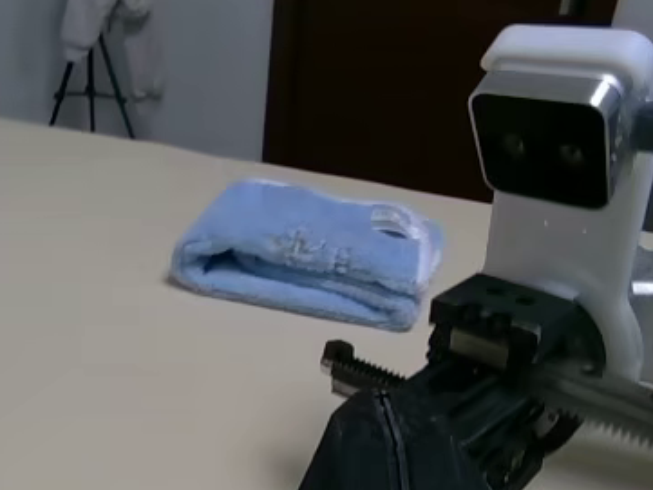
The longest measurement of the light blue towel at (274, 245) is around 16 cm.
Seen from the camera, the light blue towel at (274, 245) lies at a depth of 46 cm.
